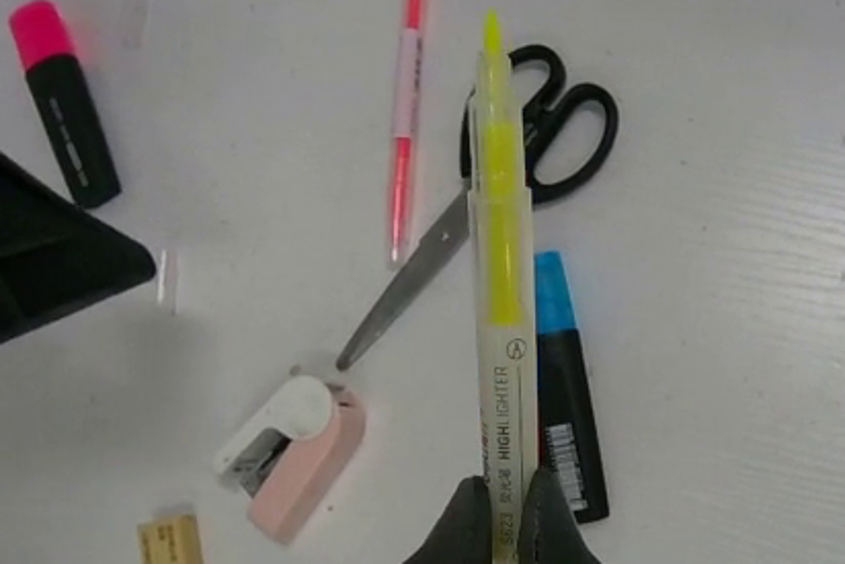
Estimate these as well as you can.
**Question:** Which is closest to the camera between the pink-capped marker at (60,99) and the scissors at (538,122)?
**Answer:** Between the scissors at (538,122) and the pink-capped marker at (60,99), the nearer to the camera turns out to be the scissors.

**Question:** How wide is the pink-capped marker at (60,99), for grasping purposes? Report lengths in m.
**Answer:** A gripper closing on the pink-capped marker at (60,99) needs an opening of about 0.026 metres.

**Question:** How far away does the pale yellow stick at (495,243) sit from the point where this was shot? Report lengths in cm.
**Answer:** In this image, the depth of the pale yellow stick at (495,243) is roughly 12.9 centimetres.

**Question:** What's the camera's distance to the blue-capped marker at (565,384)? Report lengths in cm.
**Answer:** The distance from the camera to the blue-capped marker at (565,384) is 30.4 centimetres.

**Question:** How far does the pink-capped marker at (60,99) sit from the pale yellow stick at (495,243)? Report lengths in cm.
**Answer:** The distance separating the pale yellow stick at (495,243) and the pink-capped marker at (60,99) is roughly 35.0 centimetres.

